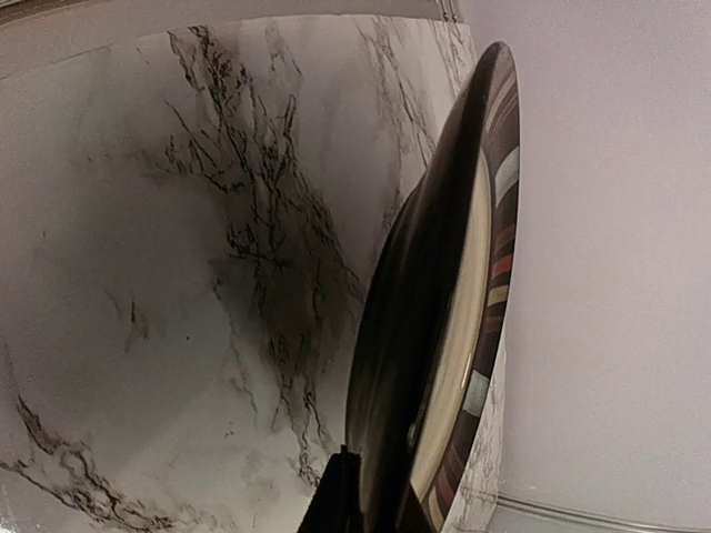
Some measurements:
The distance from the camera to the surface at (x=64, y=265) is 8.8cm.
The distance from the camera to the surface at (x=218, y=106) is 12.7cm.
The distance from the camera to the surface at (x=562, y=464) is 70.5cm.
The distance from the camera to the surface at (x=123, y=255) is 10.4cm.
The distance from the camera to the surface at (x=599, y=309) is 48.0cm.
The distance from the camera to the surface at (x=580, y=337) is 52.3cm.
